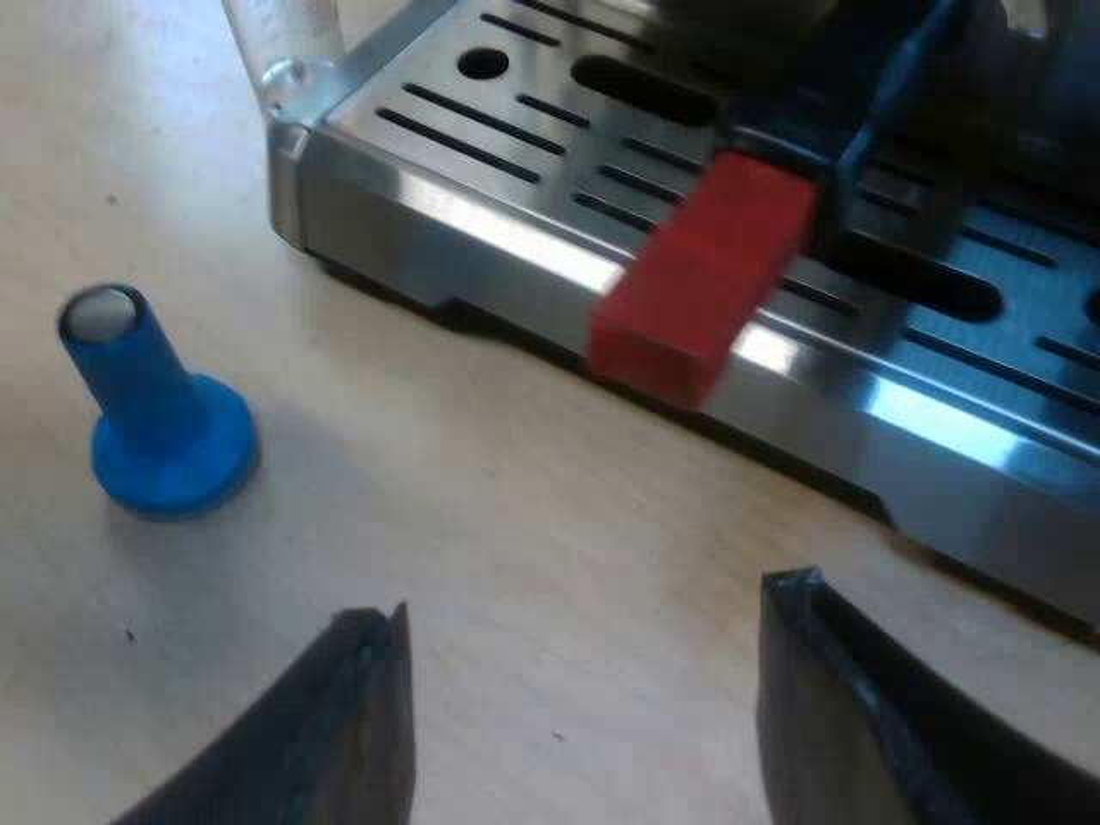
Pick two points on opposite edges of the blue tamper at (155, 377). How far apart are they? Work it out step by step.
Real size ≈ 7.3 cm
Edge pixels: (133, 287), (190, 513)
Size in pixels = sqrt((190 - 133)^2 + (513 - 287)^2) = 233 px
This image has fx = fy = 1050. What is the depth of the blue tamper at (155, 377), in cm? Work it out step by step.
Distance = focal length * real size / size in pixels = 1050 * 7.3 / 233 = 32.9 cm
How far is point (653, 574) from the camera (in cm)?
32.1
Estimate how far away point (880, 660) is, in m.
0.098
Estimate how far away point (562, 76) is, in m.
0.372
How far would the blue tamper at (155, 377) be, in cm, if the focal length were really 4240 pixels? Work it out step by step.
Distance = focal length * real size / size in pixels = 4240 * 7.3 / 233 = 132.8 cm
